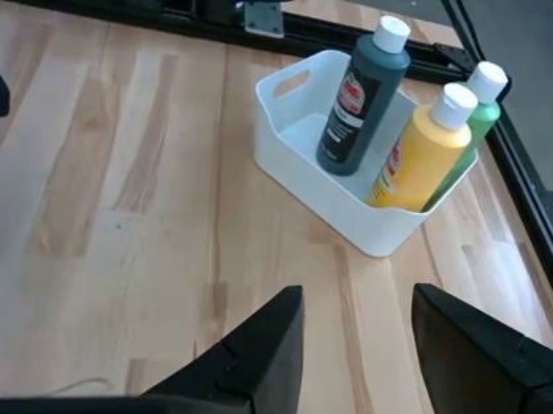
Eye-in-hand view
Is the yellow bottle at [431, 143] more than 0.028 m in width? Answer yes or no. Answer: Yes.
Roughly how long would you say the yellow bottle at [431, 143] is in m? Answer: 0.105 m.
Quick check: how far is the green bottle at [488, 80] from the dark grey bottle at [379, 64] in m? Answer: 0.089 m.
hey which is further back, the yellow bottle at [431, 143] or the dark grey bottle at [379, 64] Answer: The dark grey bottle.
